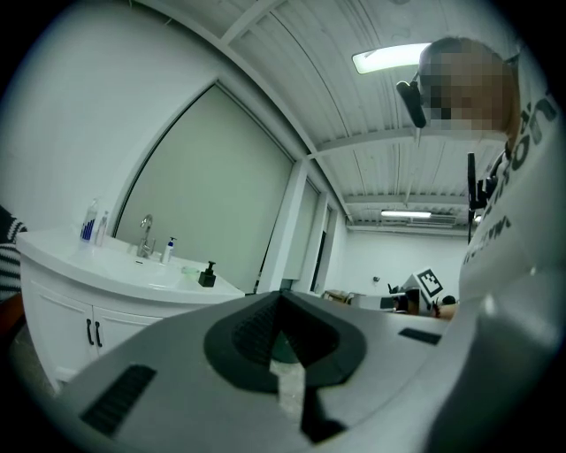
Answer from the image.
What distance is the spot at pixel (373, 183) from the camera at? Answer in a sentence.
The distance between the lens and the spot at pixel (373, 183) is 2.31 m.
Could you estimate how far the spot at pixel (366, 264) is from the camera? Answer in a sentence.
The range from the camera to the spot at pixel (366, 264) is 3.34 m.
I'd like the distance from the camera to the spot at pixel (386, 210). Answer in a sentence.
From the viewpoint of this photo, the spot at pixel (386, 210) is 2.51 m away.
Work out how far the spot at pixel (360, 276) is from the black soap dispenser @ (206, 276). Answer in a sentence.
The spot at pixel (360, 276) and the black soap dispenser @ (206, 276) sit about 3.93 m from each other.
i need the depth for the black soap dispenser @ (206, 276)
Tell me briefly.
The black soap dispenser @ (206, 276) sits 0.63 m from the camera.
